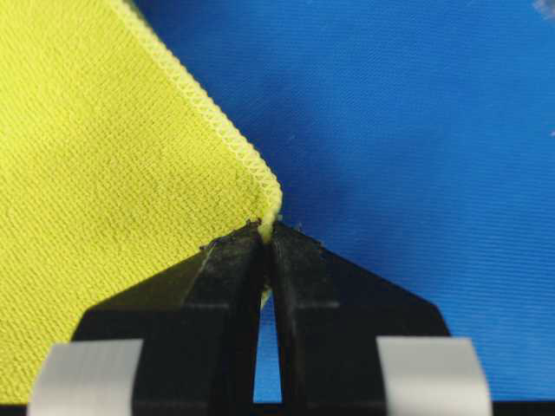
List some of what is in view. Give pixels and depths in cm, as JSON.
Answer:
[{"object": "towel", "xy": [104, 173], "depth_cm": 17.3}]

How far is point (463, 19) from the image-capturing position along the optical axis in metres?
0.184

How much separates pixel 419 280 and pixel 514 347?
0.114ft

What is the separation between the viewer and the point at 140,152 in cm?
17.4

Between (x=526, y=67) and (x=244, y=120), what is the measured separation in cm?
9.3

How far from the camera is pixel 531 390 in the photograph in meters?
0.169

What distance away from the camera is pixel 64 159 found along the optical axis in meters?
0.174

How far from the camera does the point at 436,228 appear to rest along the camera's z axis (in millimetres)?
176

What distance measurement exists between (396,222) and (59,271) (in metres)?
0.104

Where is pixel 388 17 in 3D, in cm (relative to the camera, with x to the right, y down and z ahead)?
(3.8, -6.5, 18.4)

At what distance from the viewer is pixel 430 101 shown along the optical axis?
18.1 cm

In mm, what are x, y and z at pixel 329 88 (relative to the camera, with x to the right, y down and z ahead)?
(18, -41, 181)

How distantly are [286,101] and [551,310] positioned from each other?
104 millimetres

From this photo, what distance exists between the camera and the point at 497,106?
181 millimetres

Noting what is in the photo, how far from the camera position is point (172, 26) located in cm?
18.4
